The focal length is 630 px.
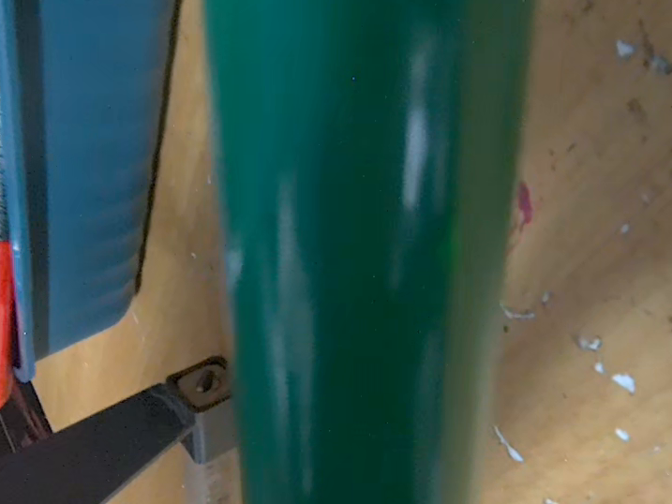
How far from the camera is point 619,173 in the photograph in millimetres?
128

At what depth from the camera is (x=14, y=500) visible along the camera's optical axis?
24.3 centimetres

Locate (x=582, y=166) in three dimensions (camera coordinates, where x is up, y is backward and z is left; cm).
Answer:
(1.6, -13.4, -5.2)

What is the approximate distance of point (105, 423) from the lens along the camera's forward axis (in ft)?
0.883

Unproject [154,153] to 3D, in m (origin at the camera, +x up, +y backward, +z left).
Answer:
(0.042, -0.295, 0.084)

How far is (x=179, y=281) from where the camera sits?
32.3cm

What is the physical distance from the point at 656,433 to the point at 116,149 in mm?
226

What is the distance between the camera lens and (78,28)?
0.708 ft

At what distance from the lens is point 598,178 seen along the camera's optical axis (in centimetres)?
13.2

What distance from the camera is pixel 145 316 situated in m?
0.379

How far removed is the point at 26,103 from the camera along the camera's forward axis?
0.714ft

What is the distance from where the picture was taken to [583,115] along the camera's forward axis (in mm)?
131

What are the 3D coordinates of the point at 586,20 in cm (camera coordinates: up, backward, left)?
(4.2, -12.6, -4.9)
